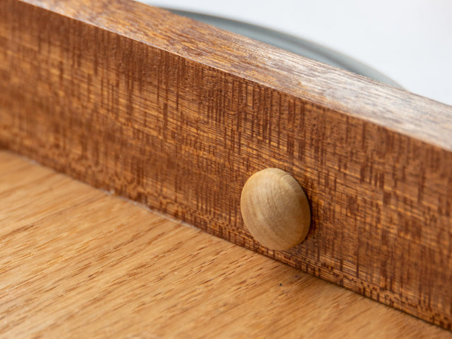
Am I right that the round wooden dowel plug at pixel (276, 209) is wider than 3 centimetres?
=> No.
